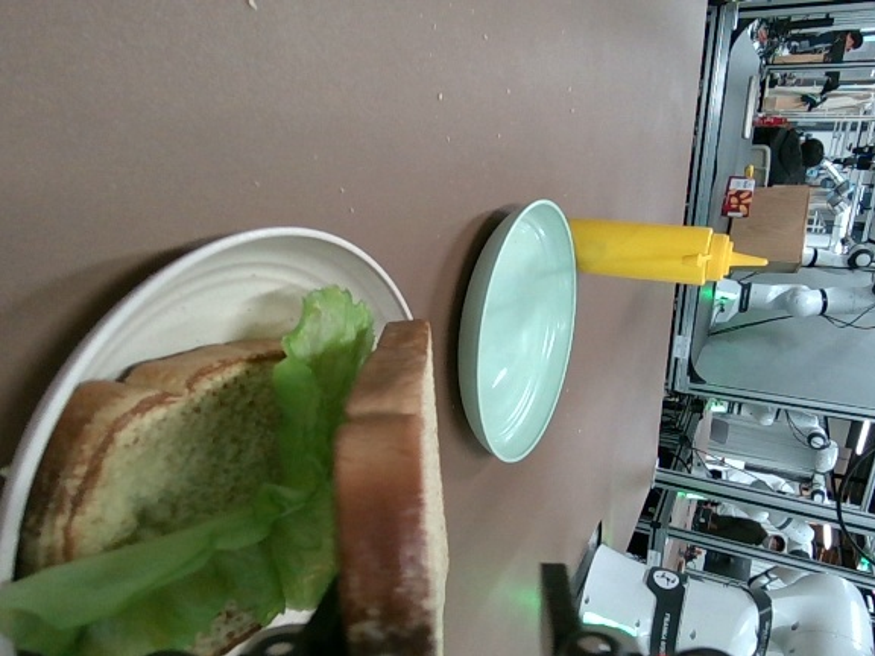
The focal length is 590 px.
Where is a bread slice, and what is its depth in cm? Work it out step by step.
Location: (158, 441)
Edge pixels: (33, 484), (276, 412)
Span in the image = √((276 - 33)² + (484 - 412)²) = 253 px
True span ≈ 7.7 cm
Distance from the camera = focal length × true span / span in the image = 590 × 7.7 / 253 = 18.0 cm
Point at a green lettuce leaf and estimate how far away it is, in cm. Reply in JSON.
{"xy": [296, 457], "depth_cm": 21.3}
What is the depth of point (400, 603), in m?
0.112
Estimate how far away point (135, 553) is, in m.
0.170
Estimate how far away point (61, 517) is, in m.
0.157
